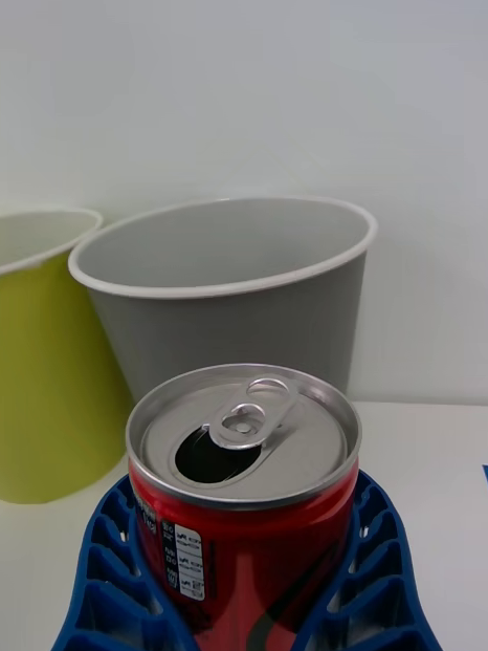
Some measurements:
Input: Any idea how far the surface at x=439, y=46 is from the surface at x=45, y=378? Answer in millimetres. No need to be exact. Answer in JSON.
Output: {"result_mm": 392}
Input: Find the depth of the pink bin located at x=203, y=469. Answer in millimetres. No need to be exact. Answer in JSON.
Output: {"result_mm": null}
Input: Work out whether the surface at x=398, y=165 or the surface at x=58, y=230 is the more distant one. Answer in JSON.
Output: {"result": "surface at x=58, y=230"}
